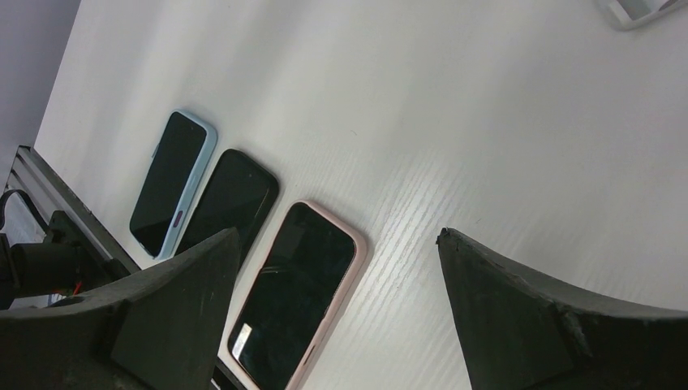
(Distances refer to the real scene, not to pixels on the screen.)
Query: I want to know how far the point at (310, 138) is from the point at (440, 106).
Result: 10.7 cm
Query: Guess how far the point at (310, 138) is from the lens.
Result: 28.8 cm
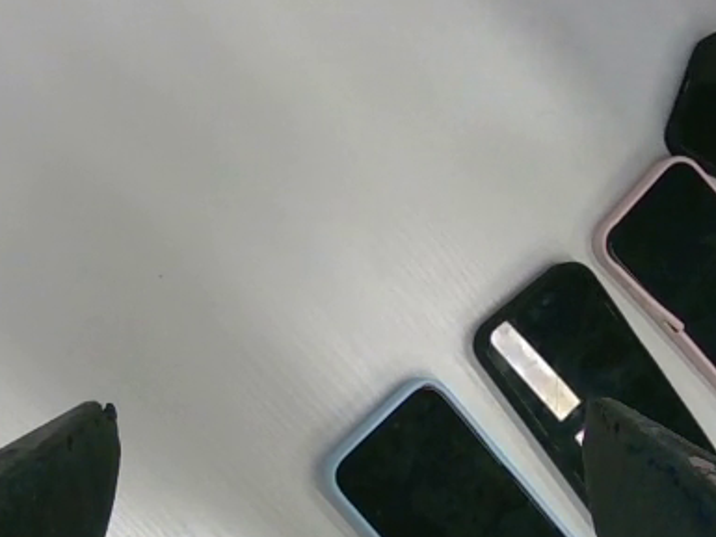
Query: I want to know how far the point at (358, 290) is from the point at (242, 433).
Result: 8.9 cm
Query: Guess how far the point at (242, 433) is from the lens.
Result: 37.7 cm
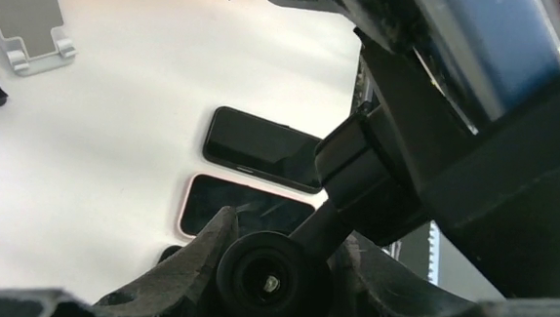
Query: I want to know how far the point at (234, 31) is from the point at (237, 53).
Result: 3.7 cm
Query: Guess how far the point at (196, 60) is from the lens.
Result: 54.0 cm
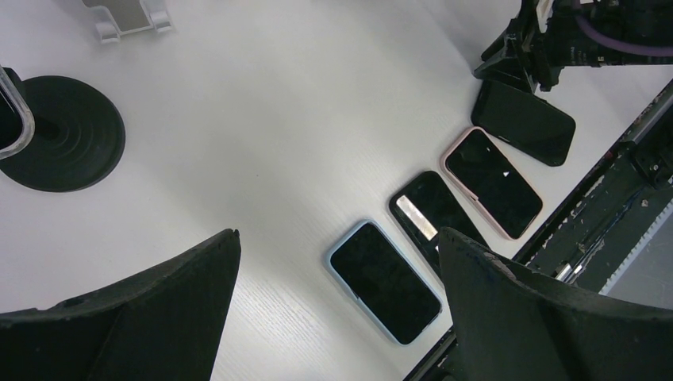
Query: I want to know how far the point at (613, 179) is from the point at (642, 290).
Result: 17.0 cm
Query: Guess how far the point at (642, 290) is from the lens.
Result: 50.1 cm
